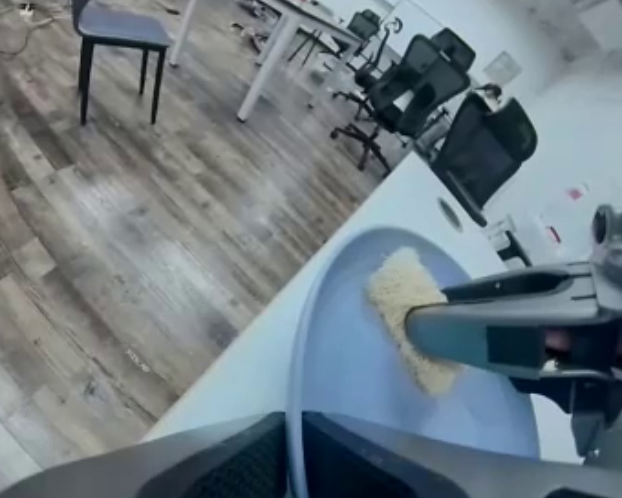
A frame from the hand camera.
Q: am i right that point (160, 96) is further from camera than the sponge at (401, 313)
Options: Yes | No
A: Yes
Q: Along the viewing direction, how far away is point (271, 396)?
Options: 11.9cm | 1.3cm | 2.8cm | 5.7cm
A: 11.9cm
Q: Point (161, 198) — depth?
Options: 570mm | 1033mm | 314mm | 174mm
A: 1033mm
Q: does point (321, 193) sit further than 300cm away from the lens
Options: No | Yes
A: No
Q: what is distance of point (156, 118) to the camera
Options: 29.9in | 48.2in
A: 48.2in
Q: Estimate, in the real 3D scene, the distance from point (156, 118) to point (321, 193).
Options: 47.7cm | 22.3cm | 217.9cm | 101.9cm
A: 101.9cm
